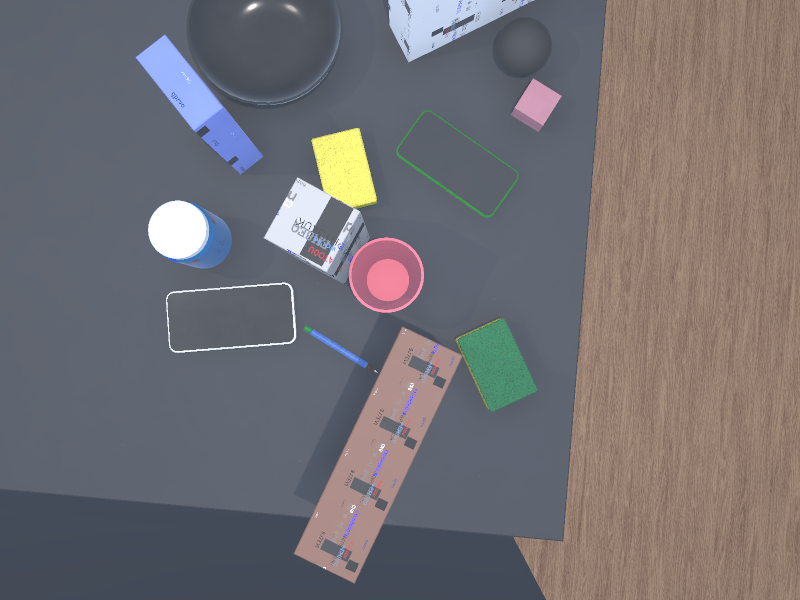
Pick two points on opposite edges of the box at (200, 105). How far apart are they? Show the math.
Real span ~ 3.7 cm
Edge pixels: (184, 118), (214, 95)
Span in pixels = sqrt((214 - 184)**2 + (118 - 95)**2) = 38 px
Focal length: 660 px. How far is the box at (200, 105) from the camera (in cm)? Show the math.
Depth = focal length * real span / span in pixels = 660 * 3.7 / 38 = 64.3 cm
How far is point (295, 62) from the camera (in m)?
0.831
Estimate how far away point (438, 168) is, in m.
0.822
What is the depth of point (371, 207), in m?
0.828
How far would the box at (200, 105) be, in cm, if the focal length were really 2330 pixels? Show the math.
Depth = focal length * real span / span in pixels = 2330 * 3.7 / 38 = 226.9 cm
